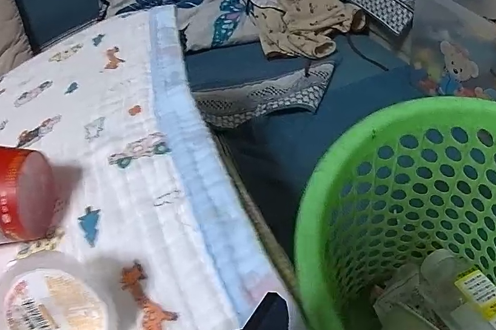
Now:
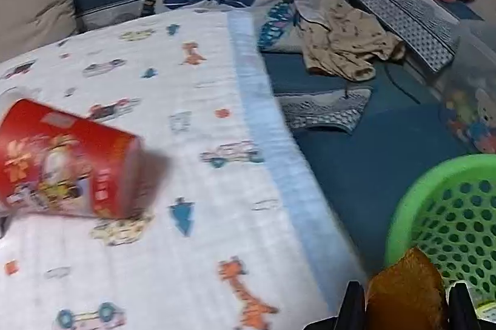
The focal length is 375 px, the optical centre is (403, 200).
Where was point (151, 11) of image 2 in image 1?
hidden
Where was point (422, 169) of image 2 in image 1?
hidden
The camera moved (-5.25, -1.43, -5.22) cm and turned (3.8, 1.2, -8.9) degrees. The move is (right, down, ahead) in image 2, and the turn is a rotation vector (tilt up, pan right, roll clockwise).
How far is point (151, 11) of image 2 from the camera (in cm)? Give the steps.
Same point in image 1: hidden, so can't triangulate
Depth ≈ 75.5 cm
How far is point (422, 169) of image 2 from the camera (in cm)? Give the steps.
Same point in image 1: hidden, so can't triangulate
Depth ≈ 76.5 cm
